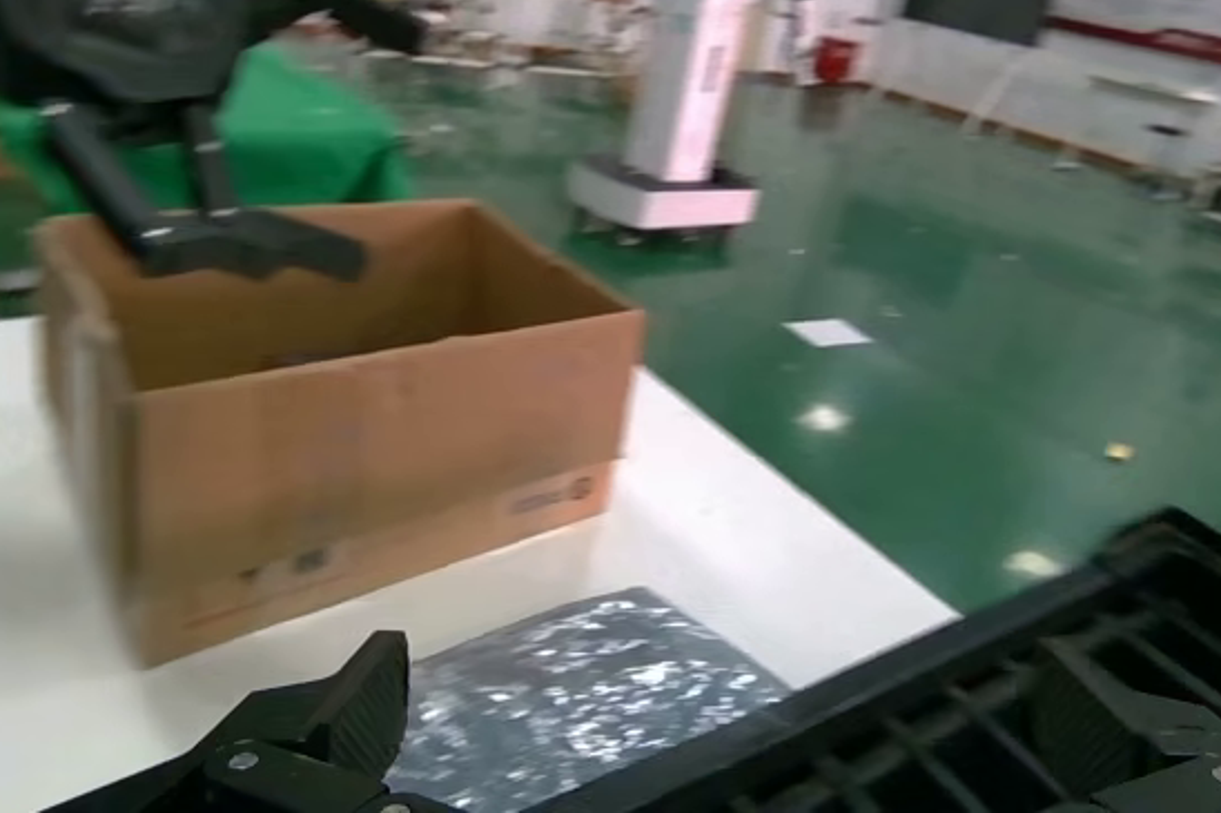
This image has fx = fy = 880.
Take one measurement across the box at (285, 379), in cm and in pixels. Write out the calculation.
Actual size: about 34.5 cm
Opposite edges: (63, 455), (586, 278)
Size in pixels = sqrt((586 - 63)^2 + (455 - 278)^2) = 552 px
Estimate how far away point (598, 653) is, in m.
0.51
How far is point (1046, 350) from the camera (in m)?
3.39
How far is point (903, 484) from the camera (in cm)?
223.1
